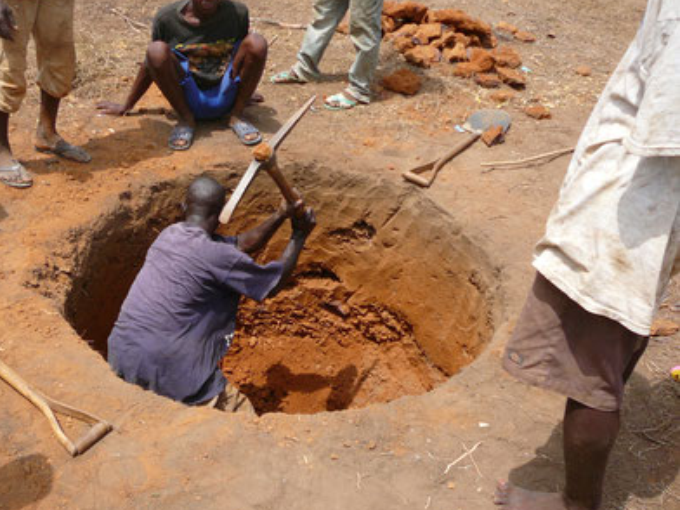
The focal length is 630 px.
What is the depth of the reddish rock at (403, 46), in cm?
592.2
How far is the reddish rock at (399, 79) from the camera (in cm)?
525.2
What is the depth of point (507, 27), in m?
6.498
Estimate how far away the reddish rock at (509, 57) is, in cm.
570.5
